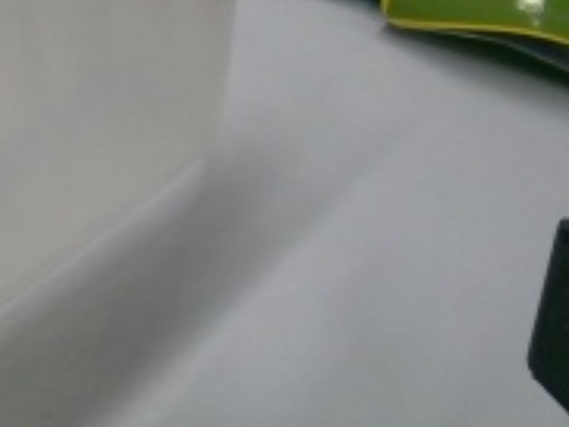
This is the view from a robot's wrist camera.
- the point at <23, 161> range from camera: 129 millimeters
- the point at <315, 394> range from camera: 151 millimeters
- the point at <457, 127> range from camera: 208 millimeters
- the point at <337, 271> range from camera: 172 millimeters
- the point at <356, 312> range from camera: 165 millimeters
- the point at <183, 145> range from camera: 180 millimeters
